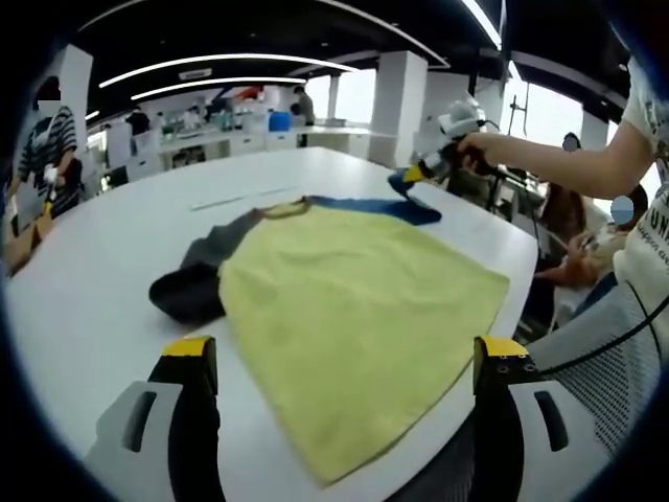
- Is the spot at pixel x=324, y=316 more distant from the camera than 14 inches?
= nope
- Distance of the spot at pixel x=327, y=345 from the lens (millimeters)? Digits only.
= 193
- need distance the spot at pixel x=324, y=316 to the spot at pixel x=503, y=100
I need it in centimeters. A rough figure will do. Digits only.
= 471
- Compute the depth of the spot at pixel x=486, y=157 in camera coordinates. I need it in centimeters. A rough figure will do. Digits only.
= 29
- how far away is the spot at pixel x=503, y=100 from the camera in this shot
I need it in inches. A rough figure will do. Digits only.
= 103
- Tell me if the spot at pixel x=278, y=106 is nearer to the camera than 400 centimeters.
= nope
